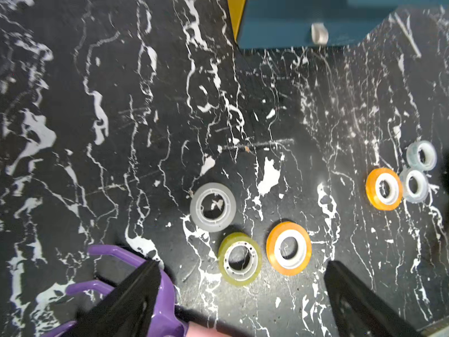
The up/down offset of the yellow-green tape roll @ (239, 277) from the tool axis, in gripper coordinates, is 10 centimeters down.
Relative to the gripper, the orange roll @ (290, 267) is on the right.
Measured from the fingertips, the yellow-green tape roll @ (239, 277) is 11 centimeters away.
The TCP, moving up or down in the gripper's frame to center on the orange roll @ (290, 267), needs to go 10 centimeters down.
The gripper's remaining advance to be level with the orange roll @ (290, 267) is 8 centimeters.
